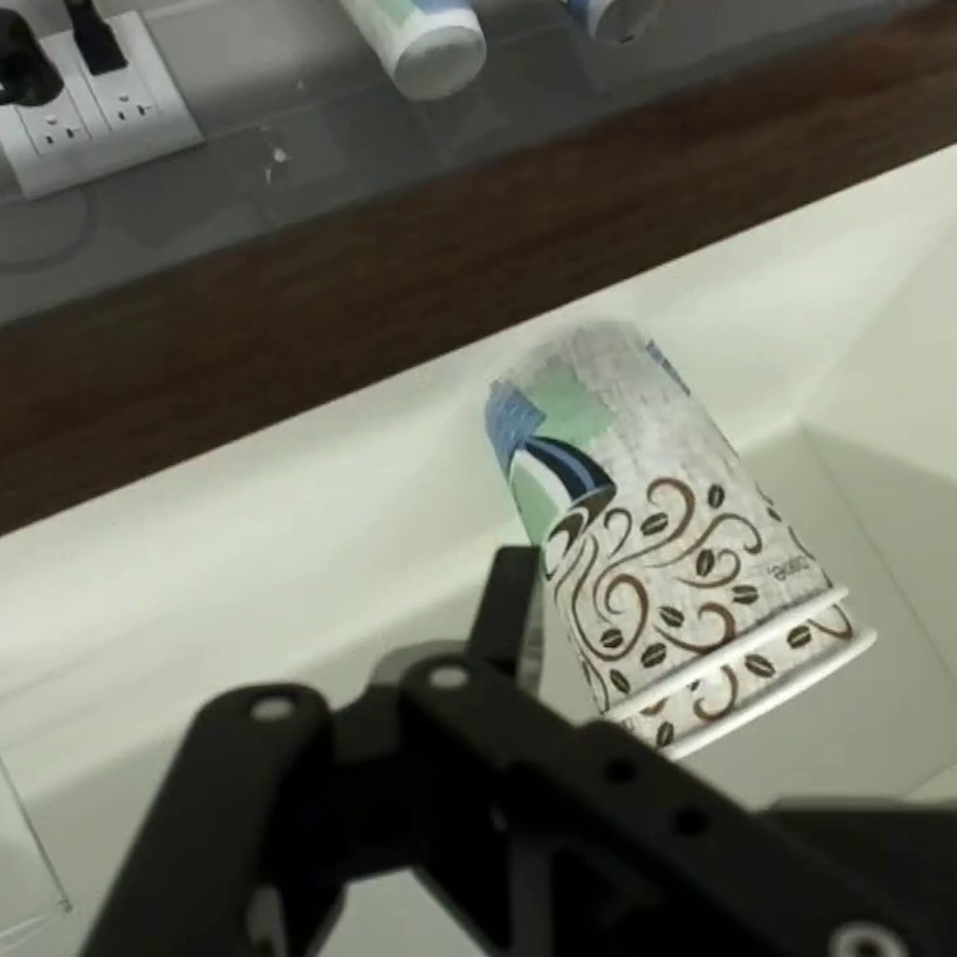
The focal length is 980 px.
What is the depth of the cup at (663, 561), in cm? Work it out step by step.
True size: about 12.5 cm
Edge pixels: (529, 352), (761, 713)
Size in pixels = sqrt((761 - 529)^2 + (713 - 352)^2) = 429 px
Depth = focal length * true size / size in pixels = 980 * 12.5 / 429 = 28.6 cm
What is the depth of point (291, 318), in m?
0.274
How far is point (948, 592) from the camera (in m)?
0.567
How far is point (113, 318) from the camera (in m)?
0.266
